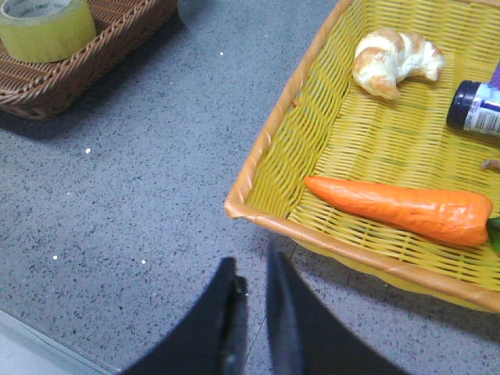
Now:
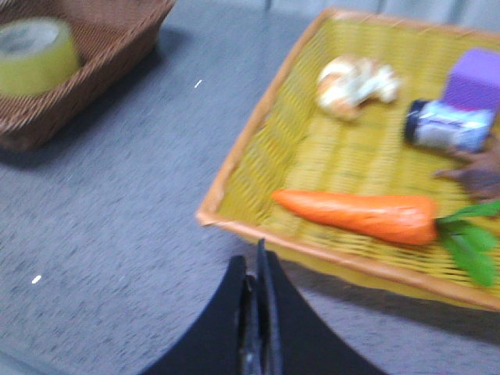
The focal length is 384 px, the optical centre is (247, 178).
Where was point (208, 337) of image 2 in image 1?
on the gripper
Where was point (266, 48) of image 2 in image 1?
[297, 17]
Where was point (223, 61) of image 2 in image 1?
[250, 29]
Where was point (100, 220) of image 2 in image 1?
[120, 199]
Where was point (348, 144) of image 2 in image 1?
[387, 126]
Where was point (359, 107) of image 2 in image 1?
[400, 85]
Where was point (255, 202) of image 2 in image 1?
[287, 188]
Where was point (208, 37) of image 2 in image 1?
[233, 2]
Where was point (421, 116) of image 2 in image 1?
[471, 100]
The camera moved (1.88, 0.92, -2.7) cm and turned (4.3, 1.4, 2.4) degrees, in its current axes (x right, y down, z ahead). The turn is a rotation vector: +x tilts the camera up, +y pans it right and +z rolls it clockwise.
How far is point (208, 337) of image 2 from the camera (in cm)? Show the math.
Match in image 1: it moves with the camera, so can't triangulate
Depth ≈ 7.2 cm
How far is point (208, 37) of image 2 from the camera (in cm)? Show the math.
Match in image 1: (233, 2)
Lens distortion: small
Corrected for the turn = (233, 2) rotated by (-4.3, -1.4, -2.4) degrees = (218, 36)
Shift in x = 218 − 208 = 10 px
Pixels from centre = 218 − 247 = -29 px
Depth = (focal length × move right − pixels from centre × move ahead) / shift = (384 × 1.88 − (-29) × (-2.7)) / 10 = (721.92 − 78.3) / 10 = 643.62 / 10 = 64.4 cm
